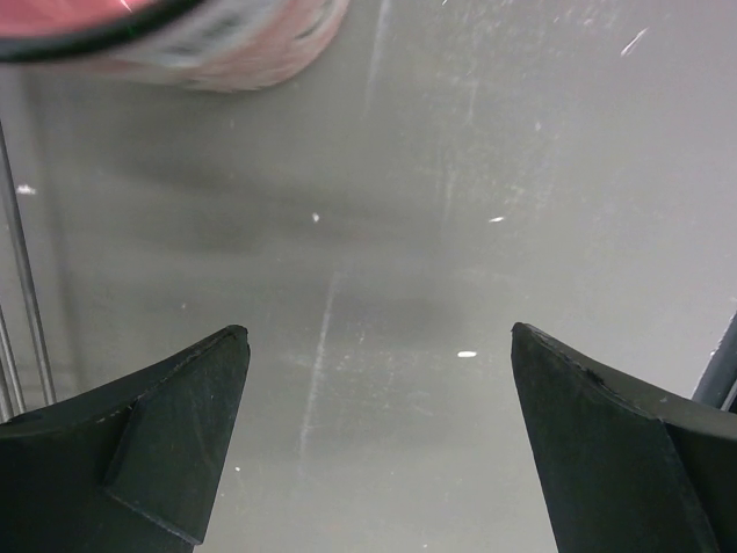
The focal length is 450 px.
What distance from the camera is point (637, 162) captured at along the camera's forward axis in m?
0.175

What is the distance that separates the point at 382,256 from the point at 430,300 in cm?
2.8

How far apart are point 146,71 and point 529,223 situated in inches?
5.95

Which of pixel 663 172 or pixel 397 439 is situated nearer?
pixel 663 172

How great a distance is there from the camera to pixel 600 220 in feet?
0.599

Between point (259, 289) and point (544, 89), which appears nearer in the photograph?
point (544, 89)

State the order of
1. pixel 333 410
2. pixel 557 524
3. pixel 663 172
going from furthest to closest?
pixel 333 410 > pixel 663 172 > pixel 557 524

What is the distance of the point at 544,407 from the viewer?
115mm

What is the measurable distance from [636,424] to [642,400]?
0.011 meters

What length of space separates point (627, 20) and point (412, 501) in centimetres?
23.0

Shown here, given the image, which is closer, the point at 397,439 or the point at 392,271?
the point at 392,271

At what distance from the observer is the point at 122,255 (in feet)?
0.580

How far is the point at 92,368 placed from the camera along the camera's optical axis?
193 millimetres

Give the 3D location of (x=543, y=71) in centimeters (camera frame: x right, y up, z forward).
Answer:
(6.3, 7.4, 16.1)

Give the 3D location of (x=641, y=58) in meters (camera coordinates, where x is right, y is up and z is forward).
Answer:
(0.099, 0.079, 0.161)

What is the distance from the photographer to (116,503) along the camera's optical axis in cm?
8.0

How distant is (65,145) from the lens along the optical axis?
0.529 ft

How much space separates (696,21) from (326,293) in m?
0.168

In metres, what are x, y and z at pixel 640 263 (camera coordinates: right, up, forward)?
(0.116, 0.005, 0.191)

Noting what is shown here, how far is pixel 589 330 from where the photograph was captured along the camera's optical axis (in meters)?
0.201

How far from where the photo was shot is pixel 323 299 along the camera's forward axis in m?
0.188

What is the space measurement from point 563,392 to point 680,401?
0.081 feet

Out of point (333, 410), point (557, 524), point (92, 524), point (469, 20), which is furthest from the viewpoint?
point (333, 410)
